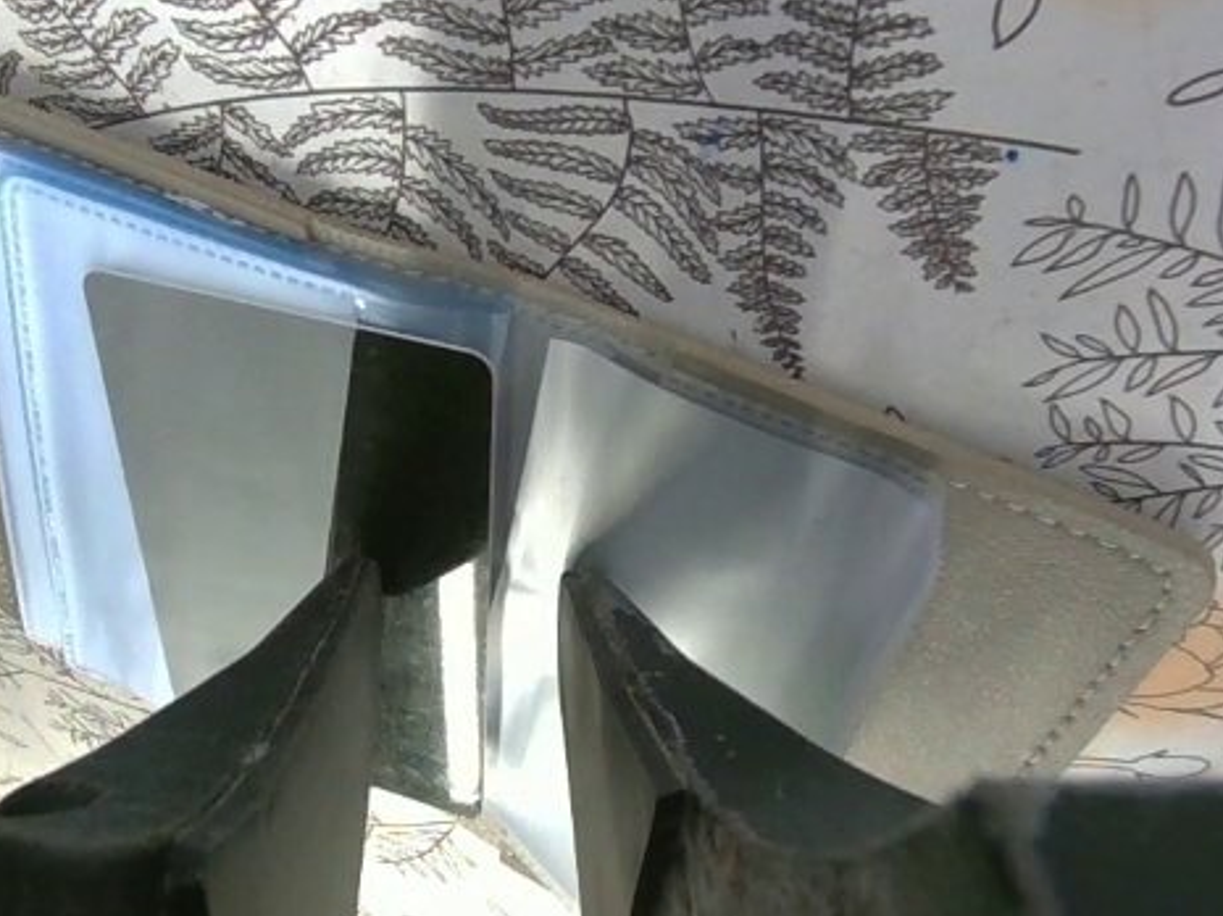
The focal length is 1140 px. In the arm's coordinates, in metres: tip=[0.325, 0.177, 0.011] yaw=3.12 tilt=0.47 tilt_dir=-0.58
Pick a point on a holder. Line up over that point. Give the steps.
Holder: at (1061, 588)
Going straight down, the gripper lands at: (477, 573)
Offset right in the picture ≈ 0.067 m
Offset up in the picture ≈ 0.017 m
Picture right, in the arm's axes = (cos(yaw), sin(yaw)) = (cos(3.12), sin(3.12)) = (-1.000, 0.022)
Picture up, in the arm's axes = (-sin(yaw), cos(yaw)) = (-0.022, -1.000)
Move = offset right * picture right + offset up * picture up = 0.067 * (-1.000, 0.022) + 0.017 * (-0.022, -1.000) = (-0.067, -0.016) m
Target = tip + move = (0.325, 0.177) + (-0.067, -0.016) = (0.258, 0.161) m
Distance to move = sqrt((-0.067)^2 + (-0.016)^2) = 0.069 m
Lined up already (within 0.02 m)? 0.069 >= 0.02, so no
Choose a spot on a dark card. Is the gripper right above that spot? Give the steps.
Dark card: at (427, 459)
Going straight down, the gripper lands at: (477, 573)
Offset right in the picture ≈ -0.007 m
Offset up in the picture ≈ 0.017 m
Picture right, in the arm's axes = (cos(yaw), sin(yaw)) = (cos(3.12), sin(3.12)) = (-1.000, 0.022)
Picture up, in the arm's axes = (-sin(yaw), cos(yaw)) = (-0.022, -1.000)
Move = offset right * picture right + offset up * picture up = -0.007 * (-1.000, 0.022) + 0.017 * (-0.022, -1.000) = (0.007, -0.017) m
Target = tip + move = (0.325, 0.177) + (0.007, -0.017) = (0.332, 0.160) m
Distance to move = sqrt(0.007^2 + (-0.017)^2) = 0.018 m
Lined up (within 0.02 m)? 0.018 < 0.02, so yes
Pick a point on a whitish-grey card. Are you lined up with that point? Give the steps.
Whitish-grey card: at (209, 432)
Going straight down, the gripper lands at: (477, 573)
Offset right in the picture ≈ -0.039 m
Offset up in the picture ≈ 0.013 m
Picture right, in the arm's axes = (cos(yaw), sin(yaw)) = (cos(3.12), sin(3.12)) = (-1.000, 0.022)
Picture up, in the arm's axes = (-sin(yaw), cos(yaw)) = (-0.022, -1.000)
Move = offset right * picture right + offset up * picture up = -0.039 * (-1.000, 0.022) + 0.013 * (-0.022, -1.000) = (0.039, -0.014) m
Target = tip + move = (0.325, 0.177) + (0.039, -0.014) = (0.364, 0.163) m
Distance to move = sqrt(0.039^2 + (-0.014)^2) = 0.041 m
Lined up (within 0.02 m)? 0.041 >= 0.02, so no
